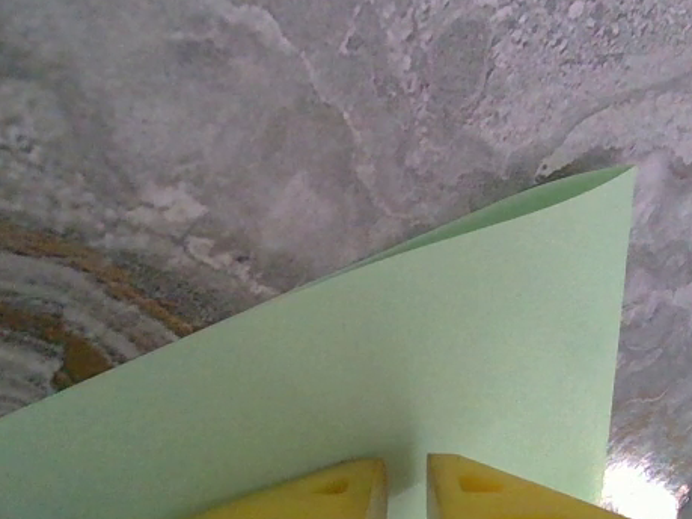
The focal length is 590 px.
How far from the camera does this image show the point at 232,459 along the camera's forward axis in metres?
0.079

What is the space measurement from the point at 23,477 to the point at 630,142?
0.335ft

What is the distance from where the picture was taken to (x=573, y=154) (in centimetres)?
9.4

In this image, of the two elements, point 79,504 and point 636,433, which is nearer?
point 79,504

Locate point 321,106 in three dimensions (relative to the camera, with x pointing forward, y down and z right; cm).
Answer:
(6.7, -1.7, -0.3)

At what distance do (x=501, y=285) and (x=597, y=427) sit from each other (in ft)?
0.182

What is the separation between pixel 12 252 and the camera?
55 mm

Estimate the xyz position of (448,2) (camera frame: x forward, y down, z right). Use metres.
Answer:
(0.072, -0.032, 0.013)

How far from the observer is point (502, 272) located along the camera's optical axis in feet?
0.316

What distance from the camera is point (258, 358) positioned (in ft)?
0.241

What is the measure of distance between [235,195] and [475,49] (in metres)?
0.037

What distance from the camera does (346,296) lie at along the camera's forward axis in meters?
0.078

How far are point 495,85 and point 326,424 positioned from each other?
0.053m

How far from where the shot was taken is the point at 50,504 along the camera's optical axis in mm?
67

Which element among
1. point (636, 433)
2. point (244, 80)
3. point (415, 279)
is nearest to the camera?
point (244, 80)

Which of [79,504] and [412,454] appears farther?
[412,454]

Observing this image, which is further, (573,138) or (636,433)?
(636,433)

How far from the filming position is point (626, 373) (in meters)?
0.127

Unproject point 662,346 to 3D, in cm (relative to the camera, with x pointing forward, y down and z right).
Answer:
(13.3, 2.0, 7.5)

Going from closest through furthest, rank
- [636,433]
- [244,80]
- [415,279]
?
[244,80] < [415,279] < [636,433]

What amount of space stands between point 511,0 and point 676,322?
93 mm

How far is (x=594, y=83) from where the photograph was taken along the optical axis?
9.1 cm

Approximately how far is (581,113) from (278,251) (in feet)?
0.181
